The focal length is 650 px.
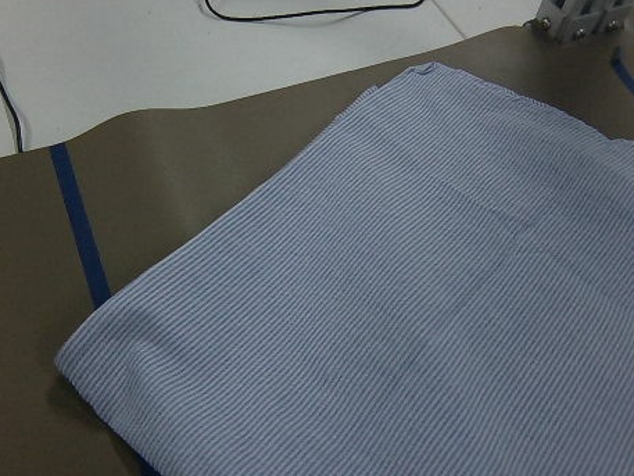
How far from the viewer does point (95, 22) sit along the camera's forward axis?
63.5 centimetres

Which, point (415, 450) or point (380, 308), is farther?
point (380, 308)

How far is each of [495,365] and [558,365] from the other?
34 millimetres

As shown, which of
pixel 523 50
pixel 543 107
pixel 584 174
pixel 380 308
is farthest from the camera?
pixel 523 50

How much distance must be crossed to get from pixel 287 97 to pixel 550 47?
20.7cm

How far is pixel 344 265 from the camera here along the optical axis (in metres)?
0.367

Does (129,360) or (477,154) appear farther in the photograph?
(477,154)

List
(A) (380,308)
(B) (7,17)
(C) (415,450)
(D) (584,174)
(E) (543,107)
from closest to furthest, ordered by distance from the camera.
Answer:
(C) (415,450)
(A) (380,308)
(D) (584,174)
(E) (543,107)
(B) (7,17)

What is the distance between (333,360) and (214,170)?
14.6 cm

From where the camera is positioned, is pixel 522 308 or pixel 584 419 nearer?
pixel 584 419

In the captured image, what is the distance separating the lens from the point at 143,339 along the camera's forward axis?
330 millimetres

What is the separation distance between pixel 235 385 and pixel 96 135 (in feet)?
0.627

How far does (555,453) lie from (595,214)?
0.523ft

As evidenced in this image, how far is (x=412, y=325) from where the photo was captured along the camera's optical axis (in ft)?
1.141

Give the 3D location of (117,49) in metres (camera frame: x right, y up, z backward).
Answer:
(-0.192, 0.181, -0.616)

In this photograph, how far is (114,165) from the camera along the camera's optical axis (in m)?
0.395

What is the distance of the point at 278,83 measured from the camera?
1.989 ft

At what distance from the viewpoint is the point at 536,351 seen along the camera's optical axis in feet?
1.132

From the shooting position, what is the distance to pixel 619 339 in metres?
0.353

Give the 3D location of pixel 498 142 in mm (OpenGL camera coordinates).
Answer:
(121, 64, -432)

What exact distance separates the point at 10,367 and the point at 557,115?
1.234ft

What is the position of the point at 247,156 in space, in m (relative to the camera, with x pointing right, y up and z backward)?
(-0.044, 0.052, -0.411)

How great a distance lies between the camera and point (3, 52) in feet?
1.973
